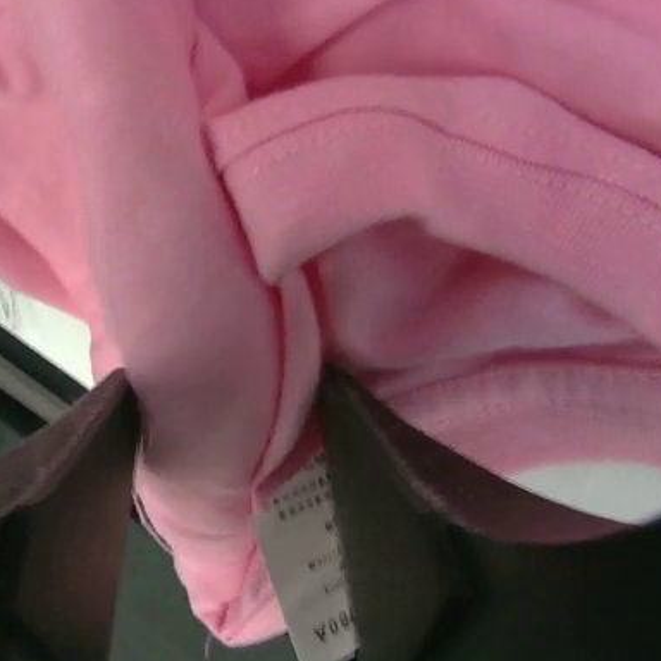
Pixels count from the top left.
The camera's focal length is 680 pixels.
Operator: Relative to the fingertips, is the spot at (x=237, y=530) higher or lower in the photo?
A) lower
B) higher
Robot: A
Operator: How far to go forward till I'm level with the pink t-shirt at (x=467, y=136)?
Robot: 0.008 metres
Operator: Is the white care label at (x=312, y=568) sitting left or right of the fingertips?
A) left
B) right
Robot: B
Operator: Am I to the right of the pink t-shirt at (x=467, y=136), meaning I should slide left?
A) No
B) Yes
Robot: A
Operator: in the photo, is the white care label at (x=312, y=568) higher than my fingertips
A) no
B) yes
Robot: A
